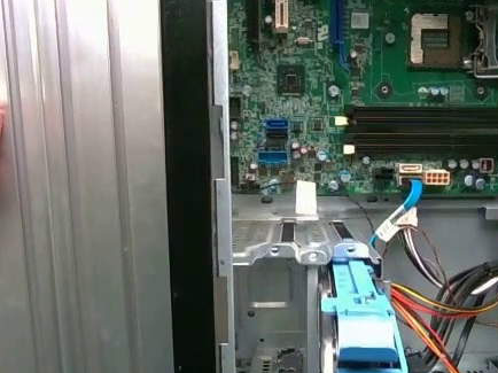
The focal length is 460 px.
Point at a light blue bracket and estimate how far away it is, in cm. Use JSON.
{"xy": [372, 360], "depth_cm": 13.3}
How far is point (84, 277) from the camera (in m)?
0.38
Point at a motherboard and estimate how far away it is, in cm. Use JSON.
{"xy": [397, 51], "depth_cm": 35.2}
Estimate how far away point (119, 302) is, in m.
0.38
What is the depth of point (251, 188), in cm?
35.8
